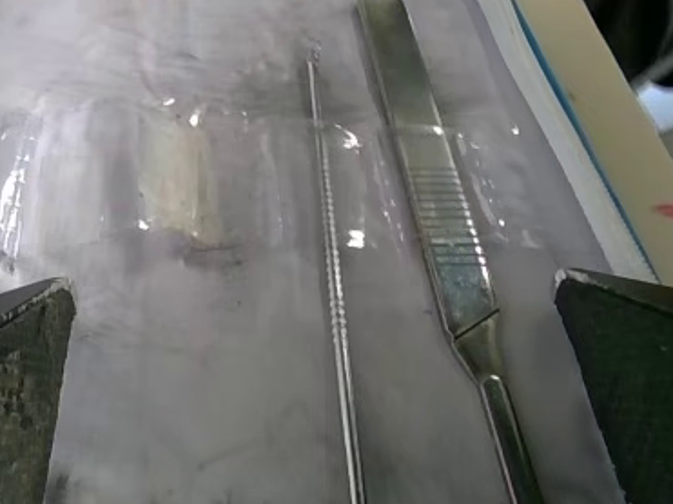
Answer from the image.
How far is the spot at pixel (501, 169) from where the picture was taken, in centimetres? A rough figure will do. Just the number.
13
For this image, determine the depth of the spot at pixel (327, 151). Give it in centimetres. A rough figure will do. Just the number.
13
How far back from the lens is the spot at pixel (528, 17), in centimetres? A rough figure will do. Just the number.
17
The spot at pixel (169, 271) is how far from the camera, in centimetres? A rough figure will do. Just the number.
11
